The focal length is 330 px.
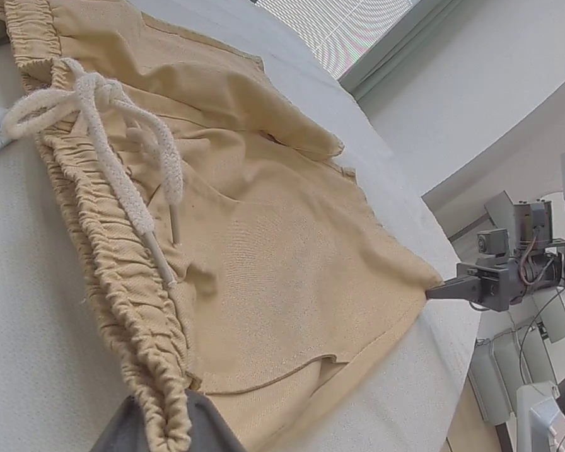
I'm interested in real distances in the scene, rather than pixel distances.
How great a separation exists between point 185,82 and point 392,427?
34.0 cm

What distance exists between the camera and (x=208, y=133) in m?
0.245

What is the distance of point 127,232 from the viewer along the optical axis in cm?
9.6

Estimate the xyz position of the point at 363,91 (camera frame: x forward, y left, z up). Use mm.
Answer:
(2059, -546, 828)

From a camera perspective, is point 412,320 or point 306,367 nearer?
point 306,367

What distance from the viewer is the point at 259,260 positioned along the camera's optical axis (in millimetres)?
233

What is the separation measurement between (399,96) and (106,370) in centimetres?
224.4

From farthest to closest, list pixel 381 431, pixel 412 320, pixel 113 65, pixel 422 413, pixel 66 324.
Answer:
pixel 412 320 > pixel 422 413 > pixel 381 431 > pixel 113 65 > pixel 66 324

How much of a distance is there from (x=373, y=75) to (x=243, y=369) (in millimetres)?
2180

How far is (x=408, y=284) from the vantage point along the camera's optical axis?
443 mm

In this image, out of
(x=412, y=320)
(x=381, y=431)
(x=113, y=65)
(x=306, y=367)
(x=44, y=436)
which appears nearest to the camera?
(x=44, y=436)

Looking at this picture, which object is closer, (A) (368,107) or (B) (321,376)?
(B) (321,376)

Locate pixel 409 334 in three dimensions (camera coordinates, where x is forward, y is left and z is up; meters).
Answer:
(0.409, -0.164, -0.131)

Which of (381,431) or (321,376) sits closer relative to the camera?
(321,376)

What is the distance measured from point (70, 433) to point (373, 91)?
2301 mm

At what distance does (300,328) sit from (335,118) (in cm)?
63.9

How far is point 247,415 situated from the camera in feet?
0.503

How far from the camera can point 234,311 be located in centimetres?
18.9

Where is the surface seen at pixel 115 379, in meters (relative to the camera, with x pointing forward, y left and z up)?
(0.121, 0.069, -0.069)

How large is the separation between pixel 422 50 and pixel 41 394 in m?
2.357

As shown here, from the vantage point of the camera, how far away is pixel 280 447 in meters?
0.172

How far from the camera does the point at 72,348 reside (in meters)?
0.112

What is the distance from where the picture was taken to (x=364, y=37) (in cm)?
187.8
